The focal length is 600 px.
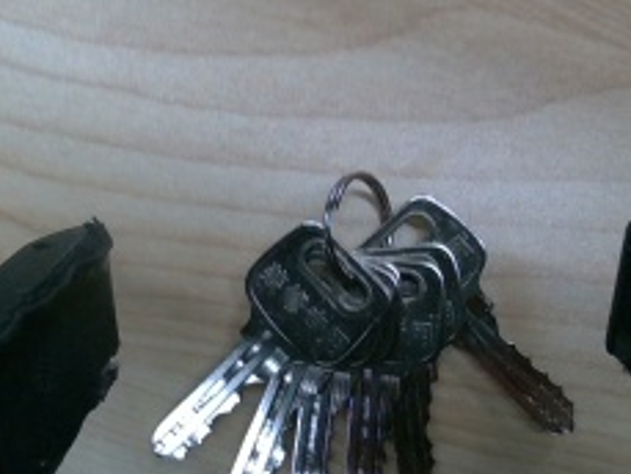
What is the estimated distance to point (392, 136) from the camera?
0.386 ft

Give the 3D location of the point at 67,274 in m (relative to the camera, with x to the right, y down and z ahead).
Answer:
(-0.032, 0.005, 0.078)

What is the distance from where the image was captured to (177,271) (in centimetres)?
11.4

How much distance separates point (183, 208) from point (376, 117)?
4.2 centimetres

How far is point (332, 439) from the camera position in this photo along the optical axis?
112 millimetres

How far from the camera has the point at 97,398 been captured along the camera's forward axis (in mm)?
88

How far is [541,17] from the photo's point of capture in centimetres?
12.1

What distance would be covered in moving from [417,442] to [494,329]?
2.6 centimetres

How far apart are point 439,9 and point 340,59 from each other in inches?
0.90

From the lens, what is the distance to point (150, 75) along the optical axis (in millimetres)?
117

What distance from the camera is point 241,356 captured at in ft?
0.37

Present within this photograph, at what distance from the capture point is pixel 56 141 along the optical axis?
0.12 metres

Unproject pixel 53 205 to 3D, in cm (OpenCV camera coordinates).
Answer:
(-5.0, -0.6, 11.4)

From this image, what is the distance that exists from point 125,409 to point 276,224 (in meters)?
0.04

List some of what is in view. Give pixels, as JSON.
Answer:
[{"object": "split ring", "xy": [356, 199]}]
